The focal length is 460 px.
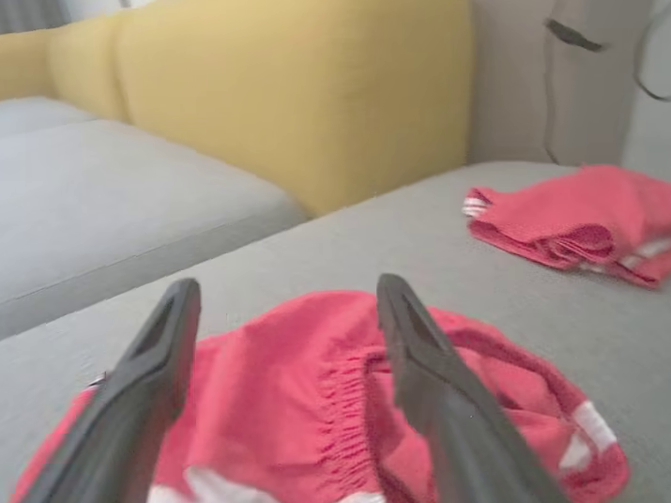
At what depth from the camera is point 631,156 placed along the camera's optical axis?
35.36 inches

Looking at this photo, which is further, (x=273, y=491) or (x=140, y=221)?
(x=140, y=221)

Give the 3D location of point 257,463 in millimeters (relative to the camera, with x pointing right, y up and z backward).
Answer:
(-35, -94, -200)

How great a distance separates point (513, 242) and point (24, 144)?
1.194m

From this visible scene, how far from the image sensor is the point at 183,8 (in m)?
1.009

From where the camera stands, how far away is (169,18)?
41.79 inches

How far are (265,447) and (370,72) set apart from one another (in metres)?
0.582

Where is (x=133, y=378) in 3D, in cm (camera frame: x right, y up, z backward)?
(-3.3, -2.1, -7.3)

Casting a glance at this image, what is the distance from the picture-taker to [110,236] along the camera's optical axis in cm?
59.3

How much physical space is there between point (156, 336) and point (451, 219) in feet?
1.484

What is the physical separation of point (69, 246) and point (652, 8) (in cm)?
92.8

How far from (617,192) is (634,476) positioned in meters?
0.297

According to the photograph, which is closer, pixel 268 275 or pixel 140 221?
pixel 268 275

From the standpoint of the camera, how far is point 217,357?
235mm

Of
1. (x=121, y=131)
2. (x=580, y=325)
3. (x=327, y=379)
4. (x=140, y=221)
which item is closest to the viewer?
(x=327, y=379)

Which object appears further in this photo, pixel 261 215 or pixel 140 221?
pixel 261 215

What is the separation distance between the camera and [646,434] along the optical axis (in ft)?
0.870

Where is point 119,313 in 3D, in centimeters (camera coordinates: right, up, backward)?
(-18.8, -5.5, -38.3)

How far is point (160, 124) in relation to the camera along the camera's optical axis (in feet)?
4.197

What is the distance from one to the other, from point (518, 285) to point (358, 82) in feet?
1.345

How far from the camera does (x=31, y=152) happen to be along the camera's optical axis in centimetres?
100.3

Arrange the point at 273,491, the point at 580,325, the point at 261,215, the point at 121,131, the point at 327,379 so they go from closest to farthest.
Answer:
the point at 273,491, the point at 327,379, the point at 580,325, the point at 261,215, the point at 121,131

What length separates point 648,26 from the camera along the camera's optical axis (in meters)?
0.732
